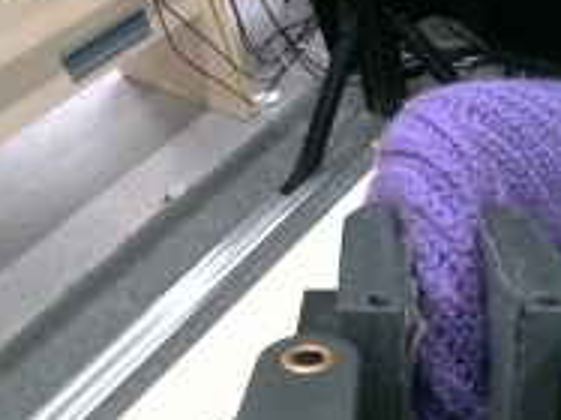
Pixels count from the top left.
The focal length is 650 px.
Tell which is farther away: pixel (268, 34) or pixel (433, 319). pixel (268, 34)
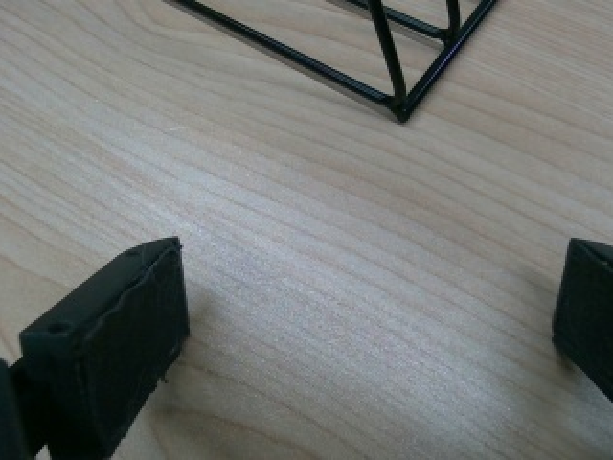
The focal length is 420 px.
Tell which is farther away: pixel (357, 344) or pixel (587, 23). pixel (587, 23)
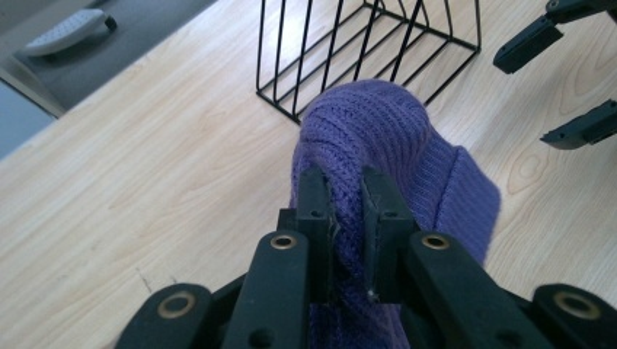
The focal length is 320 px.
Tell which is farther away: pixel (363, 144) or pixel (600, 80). pixel (600, 80)
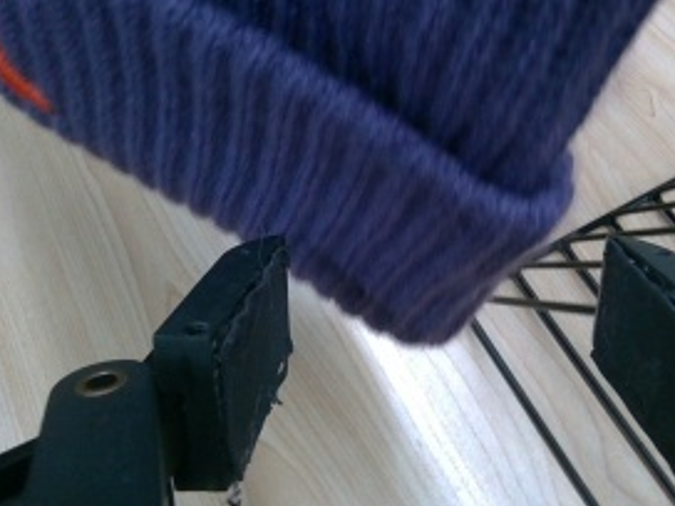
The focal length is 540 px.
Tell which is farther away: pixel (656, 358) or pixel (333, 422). pixel (333, 422)
